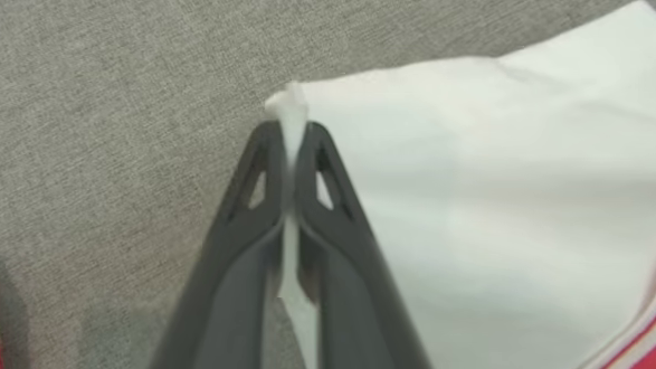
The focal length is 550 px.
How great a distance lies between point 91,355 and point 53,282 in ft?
0.092

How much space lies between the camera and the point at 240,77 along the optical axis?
199 mm

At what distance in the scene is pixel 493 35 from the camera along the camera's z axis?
20.6cm

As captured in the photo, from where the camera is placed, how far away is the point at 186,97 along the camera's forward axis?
197 mm

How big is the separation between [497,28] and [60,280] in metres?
0.182

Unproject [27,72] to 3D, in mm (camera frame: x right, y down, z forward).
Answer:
(-114, -42, 196)

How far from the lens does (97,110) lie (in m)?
0.195

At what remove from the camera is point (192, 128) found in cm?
19.6

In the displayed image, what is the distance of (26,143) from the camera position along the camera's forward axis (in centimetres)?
19.2

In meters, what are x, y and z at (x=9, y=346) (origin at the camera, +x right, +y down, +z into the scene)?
(-0.108, 0.055, 0.185)

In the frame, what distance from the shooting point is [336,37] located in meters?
0.203

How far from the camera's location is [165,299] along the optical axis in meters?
0.188

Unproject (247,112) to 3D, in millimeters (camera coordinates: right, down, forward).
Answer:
(-29, -26, 197)

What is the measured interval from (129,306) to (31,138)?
71 mm

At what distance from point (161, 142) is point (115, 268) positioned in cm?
4.7

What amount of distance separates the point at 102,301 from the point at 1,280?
37mm

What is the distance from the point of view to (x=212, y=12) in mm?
202
